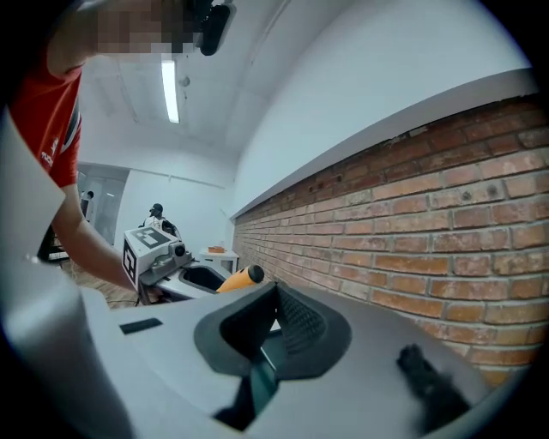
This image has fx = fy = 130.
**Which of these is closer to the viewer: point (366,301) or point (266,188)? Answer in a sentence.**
Checking point (366,301) against point (266,188), the one with less depth is point (366,301).

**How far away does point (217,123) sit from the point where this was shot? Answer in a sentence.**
The z-distance from the camera to point (217,123) is 2.17 metres.

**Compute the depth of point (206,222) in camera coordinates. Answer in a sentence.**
The distance between the camera and point (206,222) comes out to 2.55 metres.

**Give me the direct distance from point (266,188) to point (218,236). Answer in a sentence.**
distance from point (266,188) to point (218,236) is roughly 2.13 metres

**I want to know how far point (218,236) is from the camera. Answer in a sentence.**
The depth at point (218,236) is 2.65 metres.

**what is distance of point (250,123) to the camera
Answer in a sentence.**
Point (250,123) lies at roughly 2.09 metres from the camera.

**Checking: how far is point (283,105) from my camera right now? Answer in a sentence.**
From the viewpoint of this photo, point (283,105) is 0.99 metres away.

